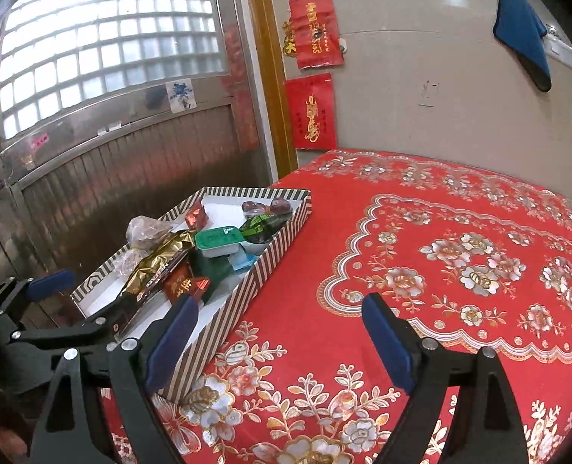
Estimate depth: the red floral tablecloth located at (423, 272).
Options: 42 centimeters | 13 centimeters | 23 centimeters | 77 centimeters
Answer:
23 centimeters
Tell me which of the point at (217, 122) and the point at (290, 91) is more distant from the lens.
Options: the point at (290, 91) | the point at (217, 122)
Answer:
the point at (290, 91)
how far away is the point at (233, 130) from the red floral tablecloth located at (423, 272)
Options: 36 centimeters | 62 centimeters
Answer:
62 centimeters
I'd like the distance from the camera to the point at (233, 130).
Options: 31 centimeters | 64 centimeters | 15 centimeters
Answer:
64 centimeters
